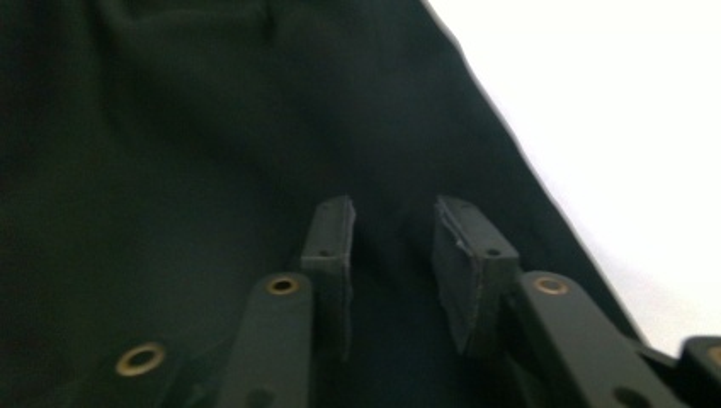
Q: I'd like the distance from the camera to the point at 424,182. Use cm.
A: 14.9
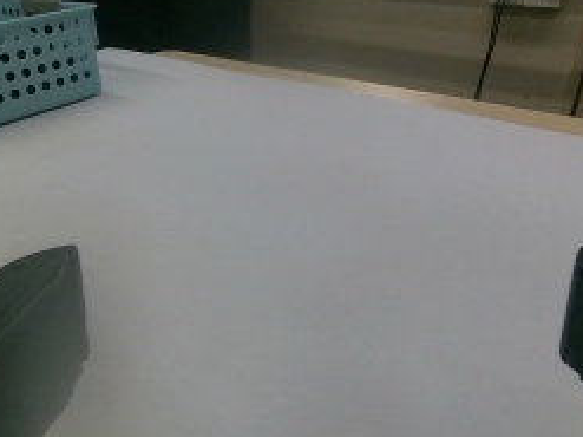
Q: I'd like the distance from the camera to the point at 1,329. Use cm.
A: 6.2
